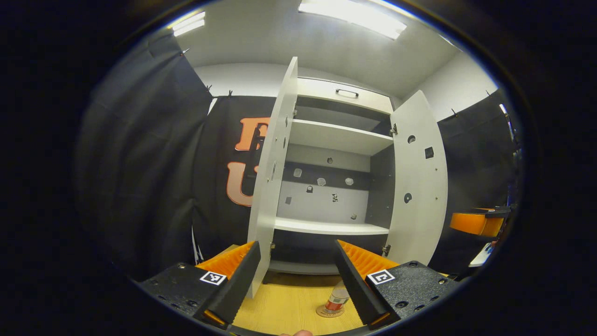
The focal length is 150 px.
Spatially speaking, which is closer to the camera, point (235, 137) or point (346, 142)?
point (346, 142)

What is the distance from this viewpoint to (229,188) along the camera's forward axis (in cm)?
90.7

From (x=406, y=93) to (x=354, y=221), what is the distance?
2.333 m

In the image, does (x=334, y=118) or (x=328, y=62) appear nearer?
(x=334, y=118)

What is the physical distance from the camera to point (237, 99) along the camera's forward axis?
104.7 cm

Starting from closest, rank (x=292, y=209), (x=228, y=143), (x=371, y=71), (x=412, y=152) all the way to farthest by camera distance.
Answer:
(x=412, y=152) → (x=292, y=209) → (x=228, y=143) → (x=371, y=71)

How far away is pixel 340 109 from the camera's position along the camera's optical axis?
65.9cm

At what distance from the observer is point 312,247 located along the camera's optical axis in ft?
2.263

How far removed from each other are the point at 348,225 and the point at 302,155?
46.5cm

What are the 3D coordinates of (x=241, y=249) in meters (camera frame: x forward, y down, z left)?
(0.117, 0.086, 0.053)

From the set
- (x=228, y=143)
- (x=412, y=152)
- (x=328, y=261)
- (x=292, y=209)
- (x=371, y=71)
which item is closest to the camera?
(x=412, y=152)

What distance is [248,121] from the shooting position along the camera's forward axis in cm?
99.7

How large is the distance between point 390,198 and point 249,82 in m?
2.000

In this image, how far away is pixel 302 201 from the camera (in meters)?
0.753

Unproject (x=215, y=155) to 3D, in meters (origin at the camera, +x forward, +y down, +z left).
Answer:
(0.940, -0.117, 0.577)

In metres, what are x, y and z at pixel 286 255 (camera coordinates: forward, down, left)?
(0.580, 0.449, 0.049)

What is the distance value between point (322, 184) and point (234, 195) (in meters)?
0.568

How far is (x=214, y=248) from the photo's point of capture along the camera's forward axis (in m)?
0.779

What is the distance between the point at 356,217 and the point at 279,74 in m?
2.006

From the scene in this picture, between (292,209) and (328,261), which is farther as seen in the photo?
(292,209)

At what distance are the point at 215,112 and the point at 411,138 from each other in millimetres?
1270

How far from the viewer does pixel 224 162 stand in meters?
0.931

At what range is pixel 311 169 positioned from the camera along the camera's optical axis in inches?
30.62
